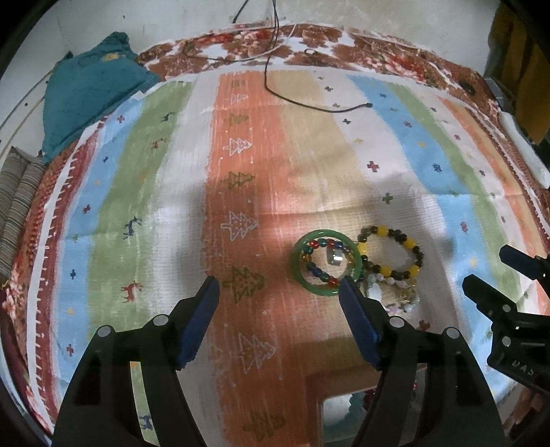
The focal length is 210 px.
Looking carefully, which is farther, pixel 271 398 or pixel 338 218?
pixel 338 218

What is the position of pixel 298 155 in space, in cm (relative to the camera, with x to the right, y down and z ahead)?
(2.8, -9.8, 28.1)

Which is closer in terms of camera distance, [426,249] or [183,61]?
[426,249]

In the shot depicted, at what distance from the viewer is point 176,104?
343mm

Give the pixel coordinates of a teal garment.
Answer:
(89, 100)

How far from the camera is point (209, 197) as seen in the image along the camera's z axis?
244 millimetres

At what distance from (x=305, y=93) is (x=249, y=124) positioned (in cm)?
15.1

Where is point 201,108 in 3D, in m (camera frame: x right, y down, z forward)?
(-0.142, -0.219, 0.330)

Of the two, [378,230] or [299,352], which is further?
[378,230]

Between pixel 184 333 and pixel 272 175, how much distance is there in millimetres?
224

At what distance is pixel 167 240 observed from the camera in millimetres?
217

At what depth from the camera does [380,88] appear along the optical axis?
1.314 ft

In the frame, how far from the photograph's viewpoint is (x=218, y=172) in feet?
0.862

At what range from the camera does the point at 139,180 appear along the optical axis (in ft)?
0.844

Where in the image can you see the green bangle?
[325, 261]

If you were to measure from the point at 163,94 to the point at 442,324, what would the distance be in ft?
2.148

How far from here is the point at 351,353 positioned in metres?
0.173

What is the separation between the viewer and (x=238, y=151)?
11.10 inches

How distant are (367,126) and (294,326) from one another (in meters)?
0.332
